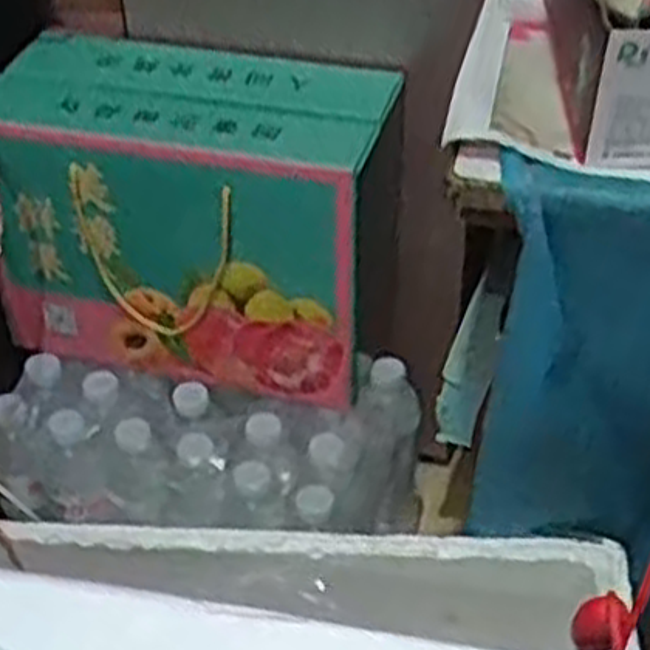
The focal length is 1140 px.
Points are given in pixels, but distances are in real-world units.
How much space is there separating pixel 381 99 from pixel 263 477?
31.3 centimetres

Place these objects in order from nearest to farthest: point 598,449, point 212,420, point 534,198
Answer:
point 534,198 < point 598,449 < point 212,420

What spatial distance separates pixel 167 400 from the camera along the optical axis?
100.4cm

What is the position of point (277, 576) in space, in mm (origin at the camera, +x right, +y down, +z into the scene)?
(-36, 194, 868)

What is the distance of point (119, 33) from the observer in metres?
0.999

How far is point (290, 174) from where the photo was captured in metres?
0.822

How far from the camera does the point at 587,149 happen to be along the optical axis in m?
0.704

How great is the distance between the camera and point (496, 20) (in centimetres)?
81.9

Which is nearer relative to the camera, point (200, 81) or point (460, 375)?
point (200, 81)

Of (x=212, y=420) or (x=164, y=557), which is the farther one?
(x=212, y=420)

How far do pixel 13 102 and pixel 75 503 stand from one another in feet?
1.108

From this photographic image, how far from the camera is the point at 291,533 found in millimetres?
875

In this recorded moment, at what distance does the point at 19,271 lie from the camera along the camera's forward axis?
96.6 cm

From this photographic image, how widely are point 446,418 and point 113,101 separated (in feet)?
1.332

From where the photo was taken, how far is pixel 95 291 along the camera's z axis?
0.961 metres

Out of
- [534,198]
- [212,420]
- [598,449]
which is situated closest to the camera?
[534,198]

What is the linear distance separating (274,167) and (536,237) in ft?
0.688

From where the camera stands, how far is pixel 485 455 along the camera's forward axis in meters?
0.868

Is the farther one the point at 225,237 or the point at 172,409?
the point at 172,409

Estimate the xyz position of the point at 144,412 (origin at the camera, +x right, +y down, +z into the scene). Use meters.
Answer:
(-0.158, 0.077, 0.999)

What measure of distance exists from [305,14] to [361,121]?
0.111 meters

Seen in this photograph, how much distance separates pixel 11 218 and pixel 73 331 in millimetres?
116

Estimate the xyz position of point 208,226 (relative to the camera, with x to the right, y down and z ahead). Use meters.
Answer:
(-0.090, -0.075, 0.890)
